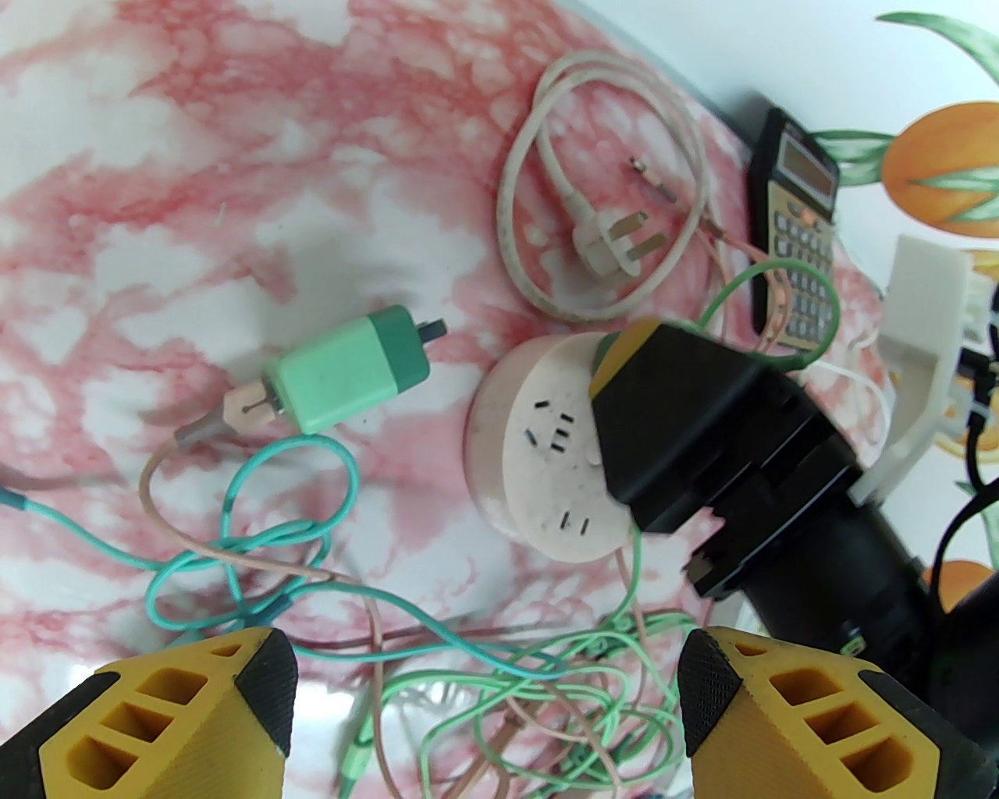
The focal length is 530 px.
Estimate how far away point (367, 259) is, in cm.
19.4
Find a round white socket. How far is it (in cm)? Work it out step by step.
Pixel: (532, 450)
Edge pixels: (525, 343), (558, 560)
Span in the image = √((558 − 525)² + (560 − 343)²) = 219 px
True span ≈ 9.3 cm
Distance = focal length × true span / span in the image = 530 × 9.3 / 219 = 22.5 cm
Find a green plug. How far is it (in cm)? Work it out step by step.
Pixel: (369, 359)
Edge pixels: (342, 325), (378, 404)
Span in the image = √((378 − 342)² + (404 − 325)²) = 87 px
True span ≈ 2.6 cm
Distance = focal length × true span / span in the image = 530 × 2.6 / 87 = 15.8 cm
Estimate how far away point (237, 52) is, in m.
0.155
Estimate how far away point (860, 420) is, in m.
0.508
